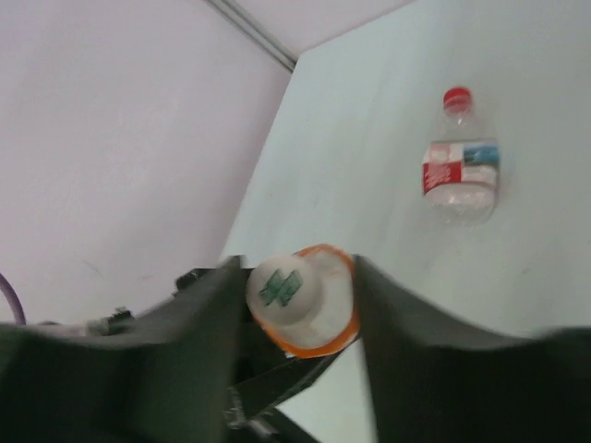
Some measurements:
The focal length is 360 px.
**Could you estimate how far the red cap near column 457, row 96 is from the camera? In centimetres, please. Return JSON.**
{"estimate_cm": 43.2}

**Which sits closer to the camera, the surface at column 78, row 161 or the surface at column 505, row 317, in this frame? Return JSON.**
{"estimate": "surface at column 505, row 317"}

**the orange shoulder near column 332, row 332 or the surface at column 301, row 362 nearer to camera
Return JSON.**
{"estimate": "orange shoulder near column 332, row 332"}

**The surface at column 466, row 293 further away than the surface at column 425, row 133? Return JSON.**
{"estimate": false}

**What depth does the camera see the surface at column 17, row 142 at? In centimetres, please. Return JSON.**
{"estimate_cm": 59.6}

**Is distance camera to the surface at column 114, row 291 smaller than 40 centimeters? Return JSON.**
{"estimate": false}

